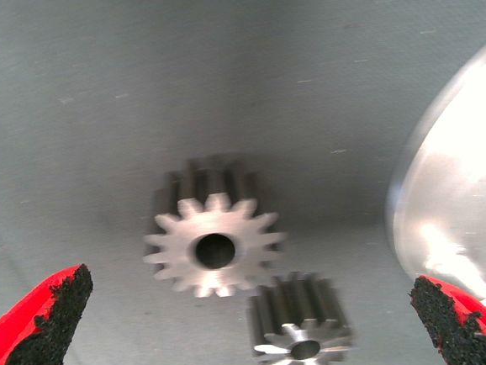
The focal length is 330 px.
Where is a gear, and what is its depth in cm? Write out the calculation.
Location: (299, 330)
Endpoints: (253, 344), (340, 307)
Size in pixels = sqrt((340 - 253)^2 + (344 - 307)^2) = 95 px
True size: about 3.7 cm
Distance from the camera = focal length * true size / size in pixels = 330 * 3.7 / 95 = 12.9 cm
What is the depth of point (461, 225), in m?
0.120
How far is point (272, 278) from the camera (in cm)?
14.1
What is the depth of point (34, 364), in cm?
6.7
